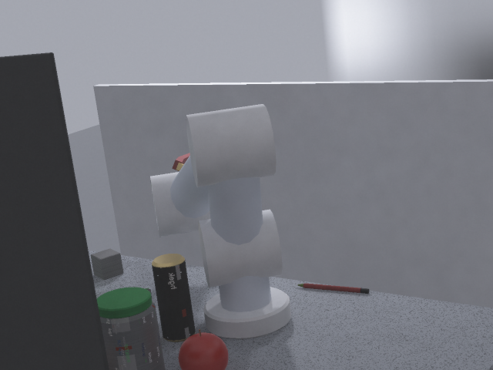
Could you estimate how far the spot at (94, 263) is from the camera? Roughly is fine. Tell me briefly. Around 1.7 m.
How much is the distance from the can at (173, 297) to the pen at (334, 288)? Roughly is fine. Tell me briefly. It's about 0.3 m.
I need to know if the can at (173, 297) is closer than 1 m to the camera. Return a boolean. false
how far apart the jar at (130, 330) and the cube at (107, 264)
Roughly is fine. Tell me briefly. They're about 0.5 m apart.
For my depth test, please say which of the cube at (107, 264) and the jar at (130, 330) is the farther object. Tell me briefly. Farther: the cube
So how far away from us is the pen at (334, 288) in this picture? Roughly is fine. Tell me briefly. Around 1.5 m.
